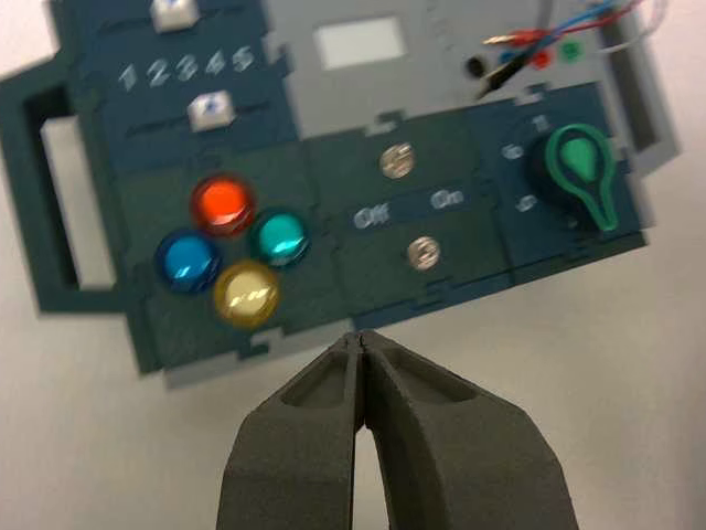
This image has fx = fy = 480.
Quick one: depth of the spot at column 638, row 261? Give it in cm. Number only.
41
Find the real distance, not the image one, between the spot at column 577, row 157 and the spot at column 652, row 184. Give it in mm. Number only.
196
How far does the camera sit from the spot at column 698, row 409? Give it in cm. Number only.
41
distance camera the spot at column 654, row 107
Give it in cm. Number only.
32
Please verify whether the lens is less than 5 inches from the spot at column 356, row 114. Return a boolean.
false
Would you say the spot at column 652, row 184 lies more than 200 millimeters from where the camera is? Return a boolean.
true
